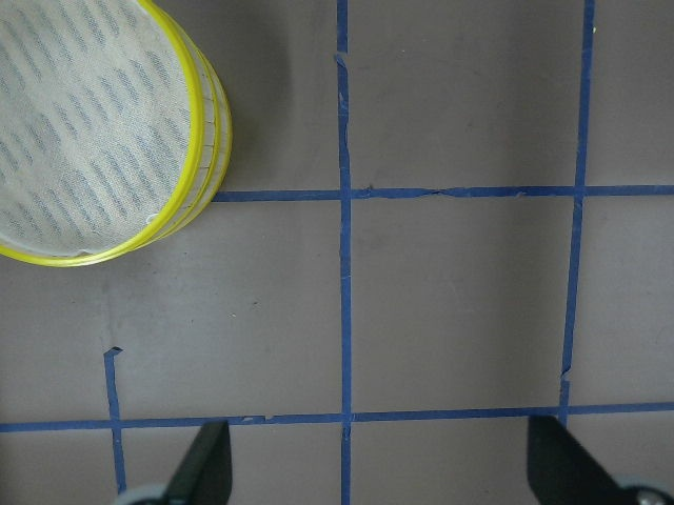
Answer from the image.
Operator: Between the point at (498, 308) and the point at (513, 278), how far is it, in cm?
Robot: 3.5 centimetres or so.
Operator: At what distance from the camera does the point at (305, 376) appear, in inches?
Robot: 20.3 inches.
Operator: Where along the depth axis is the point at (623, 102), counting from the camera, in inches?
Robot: The depth is 18.8 inches.
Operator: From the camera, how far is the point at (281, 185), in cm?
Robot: The depth is 48.1 centimetres.
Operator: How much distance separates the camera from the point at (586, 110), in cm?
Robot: Approximately 47.9 centimetres.
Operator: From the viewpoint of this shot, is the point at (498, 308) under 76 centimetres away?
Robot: yep
